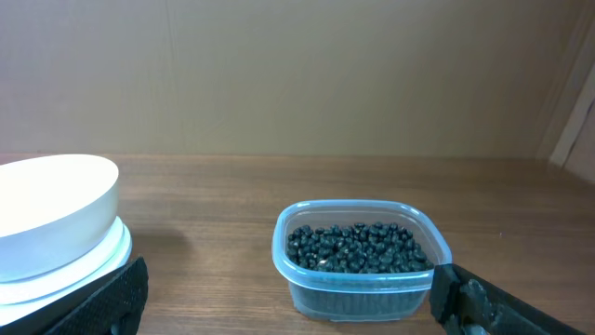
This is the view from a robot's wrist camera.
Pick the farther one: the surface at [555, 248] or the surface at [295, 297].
surface at [555, 248]
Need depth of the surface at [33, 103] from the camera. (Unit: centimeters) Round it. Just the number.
59
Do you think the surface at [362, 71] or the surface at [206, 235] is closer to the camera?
surface at [206, 235]
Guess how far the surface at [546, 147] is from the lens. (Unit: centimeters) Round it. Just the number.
64
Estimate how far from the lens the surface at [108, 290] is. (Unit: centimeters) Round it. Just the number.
7
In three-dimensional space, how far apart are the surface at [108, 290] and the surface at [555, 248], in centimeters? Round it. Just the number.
50
